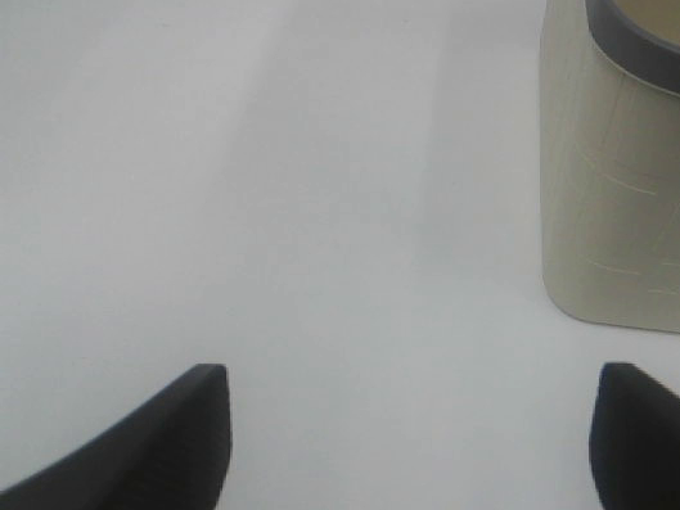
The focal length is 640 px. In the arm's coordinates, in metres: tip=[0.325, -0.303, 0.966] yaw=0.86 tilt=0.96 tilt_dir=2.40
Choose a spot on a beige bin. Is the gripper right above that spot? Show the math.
Beige bin: at (669, 213)
Where the gripper would land: below the image
Error right in the image ≈ 0.136 m
Error up in the image ≈ 0.147 m
Image right, in the arm's axes = (cos(yaw), sin(yaw)) = (cos(0.86), sin(0.86)) = (0.652, 0.758)
Image up, in the arm's axes = (-sin(yaw), cos(yaw)) = (-0.758, 0.652)
Move = error right · image right + error up · image up = 0.136 · (0.652, 0.758) + 0.147 · (-0.758, 0.652) = (-0.023, 0.199) m
New position = tip + move = (0.325, -0.303) + (-0.023, 0.199) = (0.302, -0.104) m
Distance to move = √((-0.023)² + 0.199²) = 0.200 m
Lined up (within 0.02 m)? 0.200 ≥ 0.02, so no
